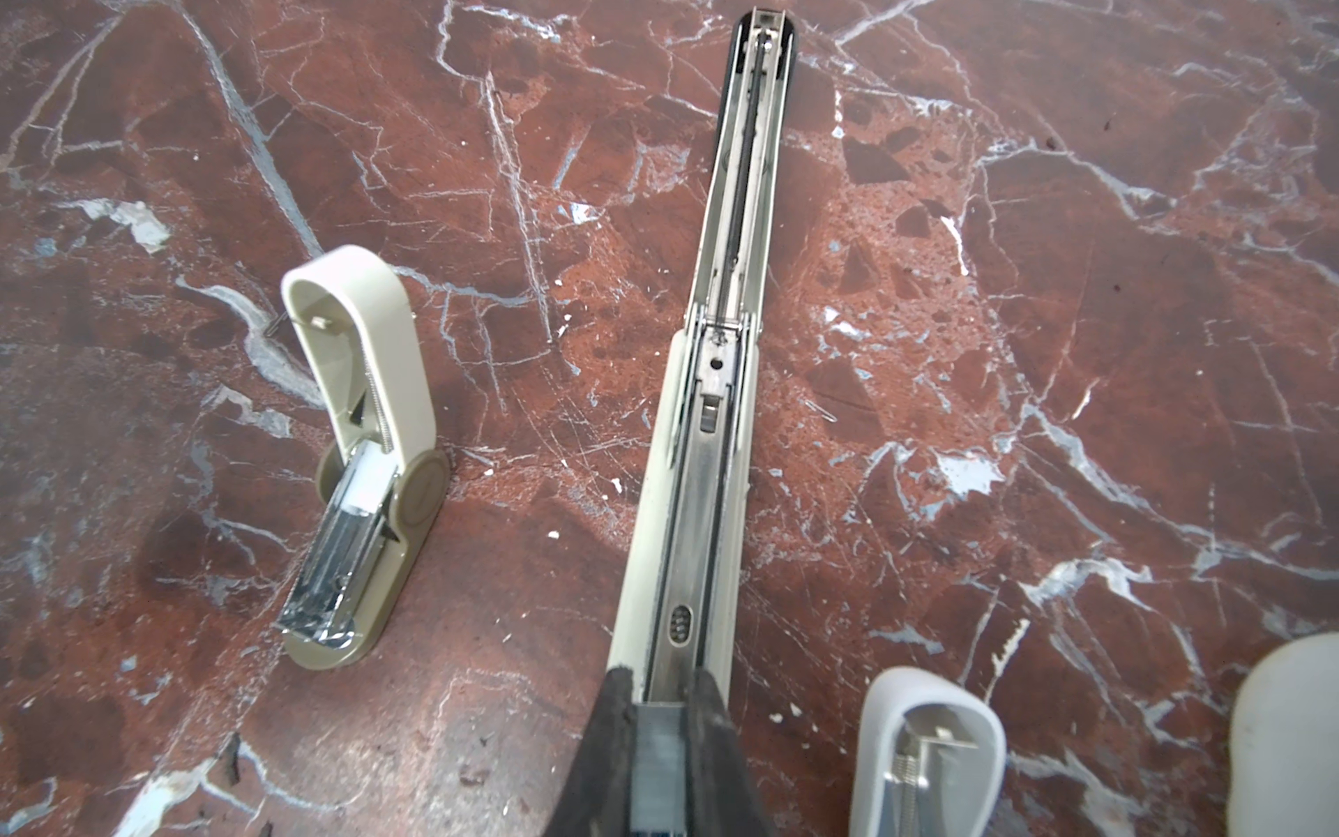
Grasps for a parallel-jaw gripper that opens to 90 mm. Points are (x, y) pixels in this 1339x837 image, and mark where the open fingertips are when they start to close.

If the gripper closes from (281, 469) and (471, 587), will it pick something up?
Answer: Yes

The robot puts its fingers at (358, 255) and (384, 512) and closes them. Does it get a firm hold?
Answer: Yes

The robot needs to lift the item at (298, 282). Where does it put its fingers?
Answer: [[282, 381], [470, 405]]

